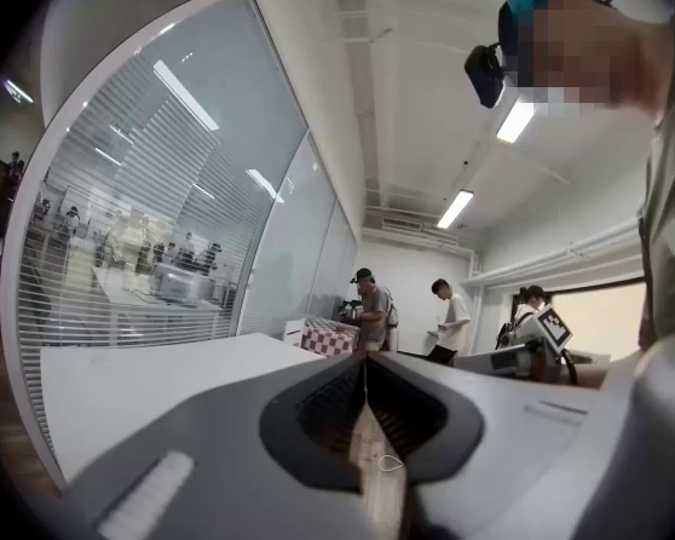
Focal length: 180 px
Operator: What is the distance between the camera and the spot at (402, 204)?
Robot: 377 cm
Operator: How far would I have to move to get from the spot at (498, 239) to the spot at (340, 257) in a straight line?
Robot: 326 cm
Operator: Depth estimate for the spot at (340, 257), please.
Robot: 306 cm
Operator: How far back from the lens is the spot at (380, 320)?
Robot: 191 cm
Operator: How far from the camera would you say the spot at (254, 213) is?
Robot: 106 cm
Operator: Determine whether the spot at (488, 274) or the spot at (503, 179) is closer to the camera.
Robot: the spot at (503, 179)
